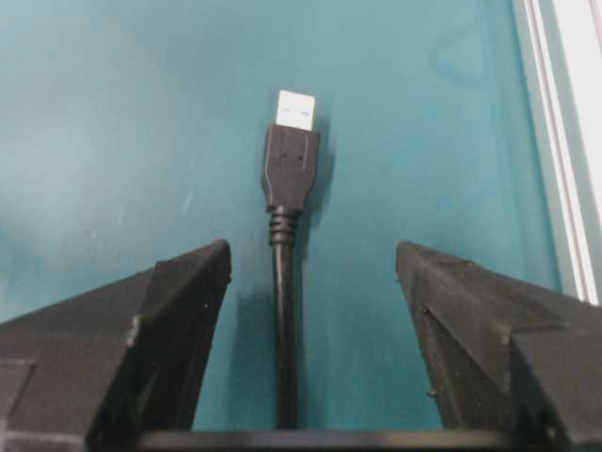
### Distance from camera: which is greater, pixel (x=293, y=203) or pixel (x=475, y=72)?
pixel (x=475, y=72)

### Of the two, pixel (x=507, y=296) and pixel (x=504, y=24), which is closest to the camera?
pixel (x=507, y=296)

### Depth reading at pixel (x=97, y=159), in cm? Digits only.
18.6

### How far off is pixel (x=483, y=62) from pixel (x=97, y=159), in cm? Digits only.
12.8

